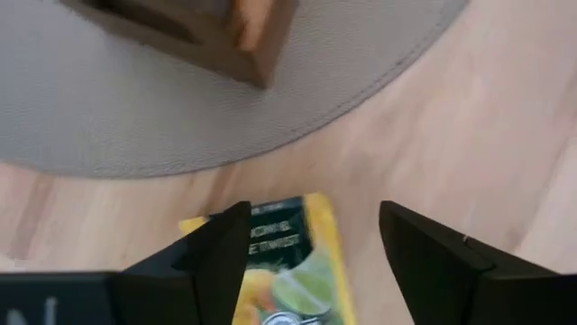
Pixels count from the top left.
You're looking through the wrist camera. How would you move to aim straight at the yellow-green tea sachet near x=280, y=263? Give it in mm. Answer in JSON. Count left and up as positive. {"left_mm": 14, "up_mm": -27}
